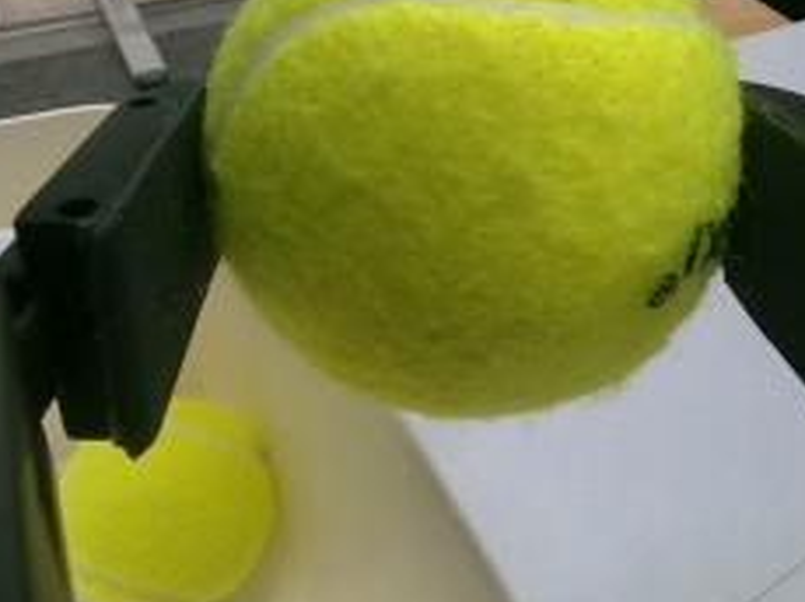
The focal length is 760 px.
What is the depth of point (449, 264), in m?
0.09
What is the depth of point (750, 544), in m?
0.29
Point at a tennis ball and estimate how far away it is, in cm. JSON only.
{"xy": [470, 138], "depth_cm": 8.1}
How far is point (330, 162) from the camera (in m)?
0.09
